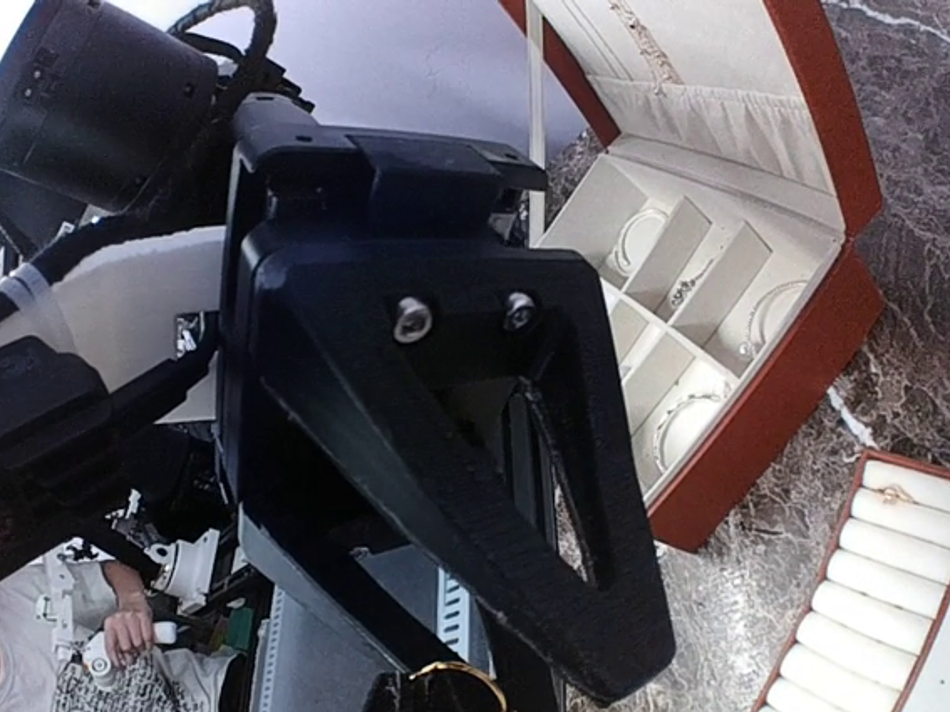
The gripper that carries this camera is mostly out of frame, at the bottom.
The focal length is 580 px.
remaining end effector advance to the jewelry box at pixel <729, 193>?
8.9 in.
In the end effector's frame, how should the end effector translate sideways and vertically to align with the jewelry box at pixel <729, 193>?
You'd move 6.8 in to the right and 3.0 in up.
